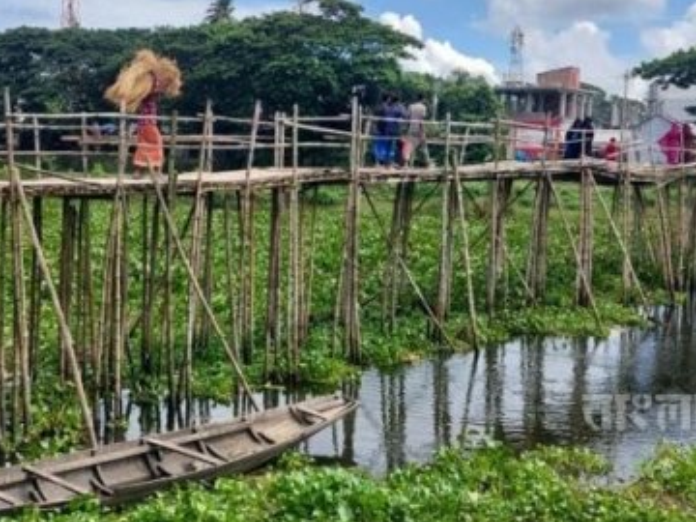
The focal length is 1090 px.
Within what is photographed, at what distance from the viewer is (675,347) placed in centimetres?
2043

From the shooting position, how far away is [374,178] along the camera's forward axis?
17508 millimetres

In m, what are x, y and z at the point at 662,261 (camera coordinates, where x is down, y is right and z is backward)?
(0.02, 7.51, -26.35)

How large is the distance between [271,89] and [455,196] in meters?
21.7

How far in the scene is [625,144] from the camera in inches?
929

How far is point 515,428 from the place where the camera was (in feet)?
49.1

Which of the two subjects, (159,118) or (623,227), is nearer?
(159,118)

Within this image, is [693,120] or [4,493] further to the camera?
[693,120]

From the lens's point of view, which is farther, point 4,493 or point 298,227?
point 298,227

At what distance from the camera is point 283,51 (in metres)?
39.9

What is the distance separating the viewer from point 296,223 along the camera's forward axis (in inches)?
621

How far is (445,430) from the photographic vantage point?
14765 mm

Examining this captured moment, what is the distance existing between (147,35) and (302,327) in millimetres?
32194

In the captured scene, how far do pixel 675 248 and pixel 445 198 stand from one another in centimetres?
1154

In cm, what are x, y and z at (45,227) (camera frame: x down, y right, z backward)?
(-77, -687, -2452)

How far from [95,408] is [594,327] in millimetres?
10558

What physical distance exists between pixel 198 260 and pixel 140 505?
492cm

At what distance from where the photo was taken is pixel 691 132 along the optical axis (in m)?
30.5

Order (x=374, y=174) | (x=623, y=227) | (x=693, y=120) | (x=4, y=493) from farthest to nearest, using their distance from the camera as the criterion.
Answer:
1. (x=693, y=120)
2. (x=623, y=227)
3. (x=374, y=174)
4. (x=4, y=493)

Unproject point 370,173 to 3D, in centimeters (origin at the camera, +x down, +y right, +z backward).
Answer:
(-140, 35, -1736)

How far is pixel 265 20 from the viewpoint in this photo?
137 feet

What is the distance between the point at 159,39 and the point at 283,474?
37187 mm

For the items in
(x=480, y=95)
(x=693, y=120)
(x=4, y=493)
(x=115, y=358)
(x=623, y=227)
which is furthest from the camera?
(x=693, y=120)
